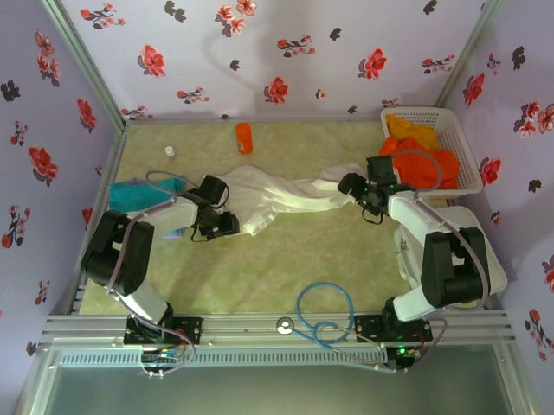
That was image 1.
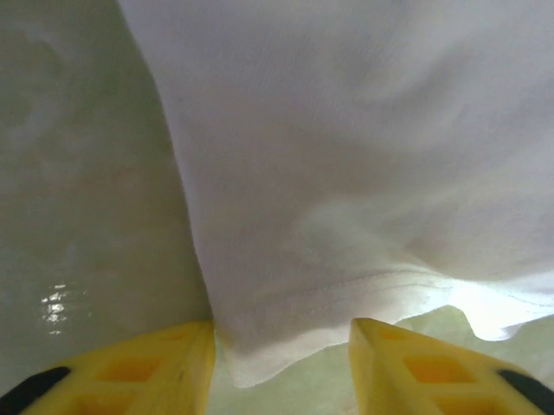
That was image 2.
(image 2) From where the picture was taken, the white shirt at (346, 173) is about 8.4 centimeters away.
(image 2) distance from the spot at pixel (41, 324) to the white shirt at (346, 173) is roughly 8.1 centimeters
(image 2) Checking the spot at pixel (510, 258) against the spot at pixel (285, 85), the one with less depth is the spot at pixel (285, 85).
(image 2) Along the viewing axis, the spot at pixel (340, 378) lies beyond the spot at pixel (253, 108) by 3.6 centimeters.
